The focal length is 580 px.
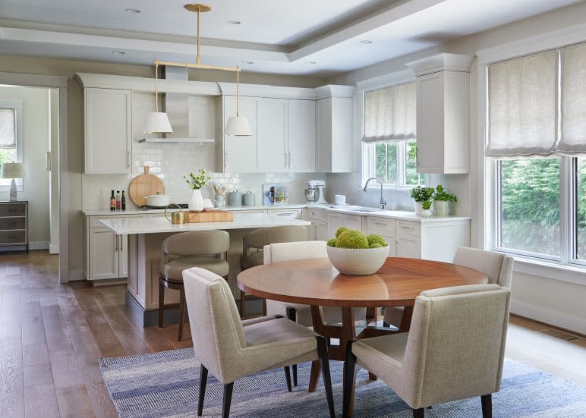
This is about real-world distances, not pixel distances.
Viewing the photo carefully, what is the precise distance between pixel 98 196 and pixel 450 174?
4.00 meters

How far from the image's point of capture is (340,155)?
732cm

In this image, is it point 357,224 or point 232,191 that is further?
point 232,191

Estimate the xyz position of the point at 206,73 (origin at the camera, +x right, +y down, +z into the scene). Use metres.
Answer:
(-1.09, -1.70, 7.28)

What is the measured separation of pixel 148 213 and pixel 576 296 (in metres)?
4.34

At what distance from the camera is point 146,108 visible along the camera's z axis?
6.90m

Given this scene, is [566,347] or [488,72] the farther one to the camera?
[488,72]

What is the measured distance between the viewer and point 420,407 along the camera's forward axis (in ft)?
7.66

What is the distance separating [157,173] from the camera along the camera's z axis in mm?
7120

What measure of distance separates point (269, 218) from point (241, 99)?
2.30 meters

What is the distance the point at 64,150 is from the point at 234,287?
288cm

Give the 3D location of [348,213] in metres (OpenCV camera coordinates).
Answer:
(0.61, 0.05, 6.35)

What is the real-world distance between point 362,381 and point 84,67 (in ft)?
16.6

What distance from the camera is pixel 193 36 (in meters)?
6.23

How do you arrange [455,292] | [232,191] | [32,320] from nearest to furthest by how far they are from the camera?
[455,292], [32,320], [232,191]

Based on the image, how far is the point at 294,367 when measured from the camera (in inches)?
131

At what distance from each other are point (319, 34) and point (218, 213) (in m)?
2.32

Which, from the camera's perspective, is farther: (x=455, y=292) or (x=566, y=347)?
(x=566, y=347)

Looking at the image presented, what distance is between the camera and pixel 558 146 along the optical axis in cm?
458

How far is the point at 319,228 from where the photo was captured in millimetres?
7094

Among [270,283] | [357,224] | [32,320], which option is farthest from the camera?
[357,224]

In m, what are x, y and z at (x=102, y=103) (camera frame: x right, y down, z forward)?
(-2.14, -1.18, 6.52)

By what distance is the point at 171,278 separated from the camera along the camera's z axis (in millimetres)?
4430
